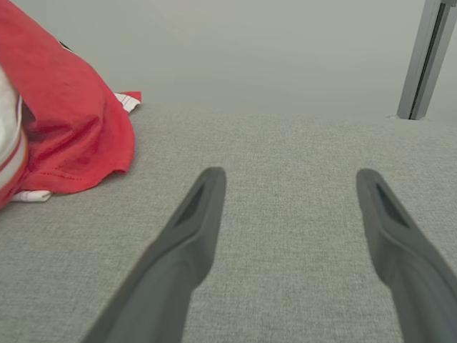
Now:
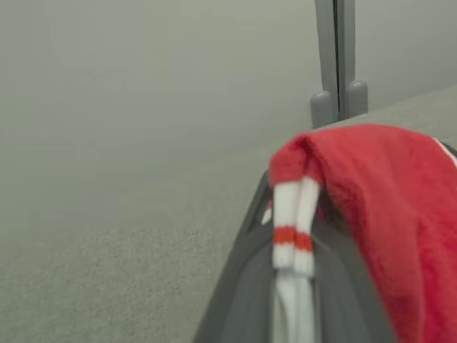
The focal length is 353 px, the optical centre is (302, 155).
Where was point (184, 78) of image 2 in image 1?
[302, 67]
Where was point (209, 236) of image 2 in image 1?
[306, 131]
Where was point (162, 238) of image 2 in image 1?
[278, 125]
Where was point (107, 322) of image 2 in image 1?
[243, 142]
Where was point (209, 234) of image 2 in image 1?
[306, 130]
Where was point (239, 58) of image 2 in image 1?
[345, 66]
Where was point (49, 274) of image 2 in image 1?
[211, 119]
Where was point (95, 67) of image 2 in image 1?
[249, 38]
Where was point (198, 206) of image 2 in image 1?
[301, 120]
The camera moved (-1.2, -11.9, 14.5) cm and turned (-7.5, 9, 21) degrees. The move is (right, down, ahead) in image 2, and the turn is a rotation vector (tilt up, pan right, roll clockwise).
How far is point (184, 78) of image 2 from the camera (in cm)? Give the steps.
In image 1: (302, 67)
Lens distortion: small
Corrected for the turn = (302, 67) rotated by (7.5, -9, -21) degrees = (204, 31)
Parallax in y = 31 − 78 = -47 px
Pixels from centre = 31 − 155 = -124 px
Depth = (focal length × move down − pixels from centre × move ahead) ÷ parallax = (353 × (-11.9) − (-124) × 14.5) ÷ (-47) = (-4200.7 − (-1798)) ÷ (-47) = -2402.7 ÷ (-47) = 51.1 cm
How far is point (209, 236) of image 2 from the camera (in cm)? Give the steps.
In image 1: (306, 131)
Lens distortion: small
Corrected for the turn = (306, 131) rotated by (7.5, -9, -21) degrees = (233, 95)
Parallax in y = 95 − 236 = -141 px
Pixels from centre = 95 − 155 = -60 px
Depth = (focal length × move down − pixels from centre × move ahead) ÷ parallax = (353 × (-11.9) − (-60) × 14.5) ÷ (-141) = (-4200.7 − (-870)) ÷ (-141) = -3330.7 ÷ (-141) = 23.6 cm
